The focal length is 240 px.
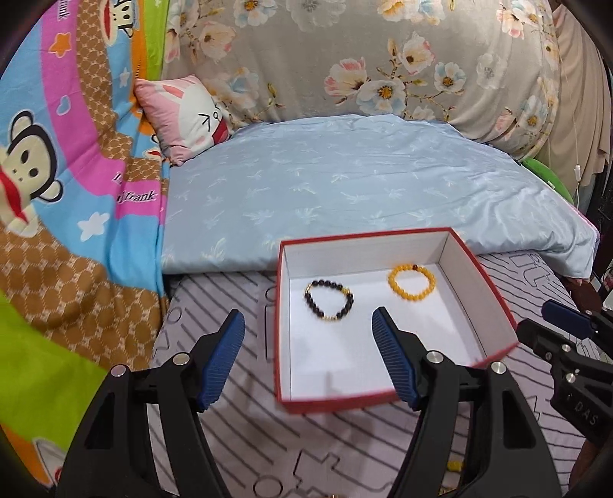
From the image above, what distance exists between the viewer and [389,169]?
50.8 cm

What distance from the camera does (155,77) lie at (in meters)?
0.54

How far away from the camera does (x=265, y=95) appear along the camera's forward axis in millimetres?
818

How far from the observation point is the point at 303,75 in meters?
0.76

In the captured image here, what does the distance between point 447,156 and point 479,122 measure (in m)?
0.50

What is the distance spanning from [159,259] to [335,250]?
0.26 m

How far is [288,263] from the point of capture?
296 mm

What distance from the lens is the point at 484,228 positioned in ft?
1.06

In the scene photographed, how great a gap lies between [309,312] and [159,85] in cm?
80.7

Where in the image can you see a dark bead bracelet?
(328, 300)

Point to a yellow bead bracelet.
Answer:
(410, 282)

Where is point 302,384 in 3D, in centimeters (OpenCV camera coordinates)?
(-0.5, 13.3, 20.4)

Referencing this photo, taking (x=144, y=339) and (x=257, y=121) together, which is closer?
(x=144, y=339)

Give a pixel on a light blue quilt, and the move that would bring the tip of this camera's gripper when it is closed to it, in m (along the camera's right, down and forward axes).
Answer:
(344, 183), offset (0.075, -0.163, 0.319)

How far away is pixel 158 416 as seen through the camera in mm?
162

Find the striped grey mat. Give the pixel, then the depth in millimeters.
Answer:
(237, 421), 171 millimeters

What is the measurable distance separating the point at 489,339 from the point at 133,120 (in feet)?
2.98

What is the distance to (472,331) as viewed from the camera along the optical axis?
22.2 centimetres

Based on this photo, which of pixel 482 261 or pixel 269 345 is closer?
pixel 269 345

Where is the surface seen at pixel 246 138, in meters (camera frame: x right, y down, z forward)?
(-0.222, -0.411, 0.787)

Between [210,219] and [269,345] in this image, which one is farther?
[210,219]
